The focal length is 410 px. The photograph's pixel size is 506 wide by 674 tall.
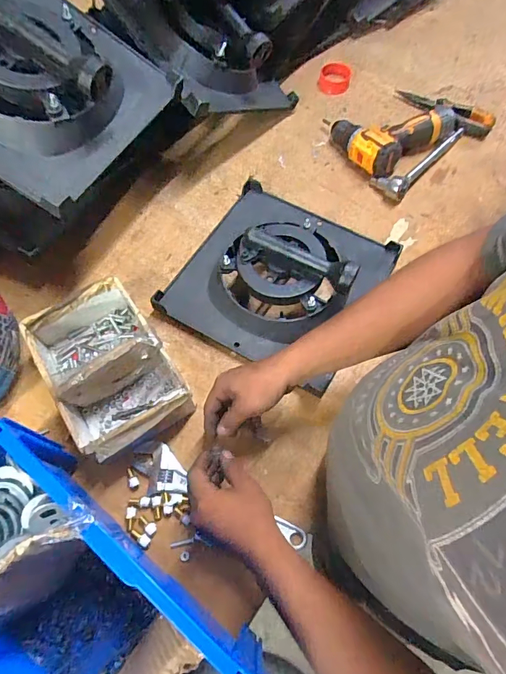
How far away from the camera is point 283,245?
609mm

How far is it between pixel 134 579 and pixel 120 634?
0.18 metres

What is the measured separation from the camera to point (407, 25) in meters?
1.02

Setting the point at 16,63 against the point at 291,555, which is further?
the point at 16,63

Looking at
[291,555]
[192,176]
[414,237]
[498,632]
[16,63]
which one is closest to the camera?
[498,632]

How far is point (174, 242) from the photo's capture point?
732mm

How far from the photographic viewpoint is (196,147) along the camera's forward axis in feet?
2.75

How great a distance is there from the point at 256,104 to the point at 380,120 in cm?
27.2

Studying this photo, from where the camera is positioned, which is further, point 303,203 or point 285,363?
point 303,203

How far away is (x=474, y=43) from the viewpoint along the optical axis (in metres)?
0.97

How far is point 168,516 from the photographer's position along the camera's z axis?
1.729 ft

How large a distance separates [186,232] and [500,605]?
2.230 feet

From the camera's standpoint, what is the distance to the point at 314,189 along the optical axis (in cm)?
79.3

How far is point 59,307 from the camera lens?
0.58 metres

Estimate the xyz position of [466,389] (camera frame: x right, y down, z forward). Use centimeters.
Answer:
(14.1, 3.5, 26.4)

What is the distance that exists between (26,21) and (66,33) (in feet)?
0.16

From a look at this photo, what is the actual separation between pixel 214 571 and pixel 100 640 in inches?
5.77

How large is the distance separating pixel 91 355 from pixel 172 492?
0.805 feet

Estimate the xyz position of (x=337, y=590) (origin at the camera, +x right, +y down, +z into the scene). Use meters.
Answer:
(0.080, 0.241, 0.370)

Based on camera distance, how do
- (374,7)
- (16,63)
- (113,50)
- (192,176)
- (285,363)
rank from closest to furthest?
(285,363)
(16,63)
(113,50)
(192,176)
(374,7)

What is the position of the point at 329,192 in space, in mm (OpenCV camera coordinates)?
(144, -267, 786)

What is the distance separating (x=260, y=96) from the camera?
2.638ft
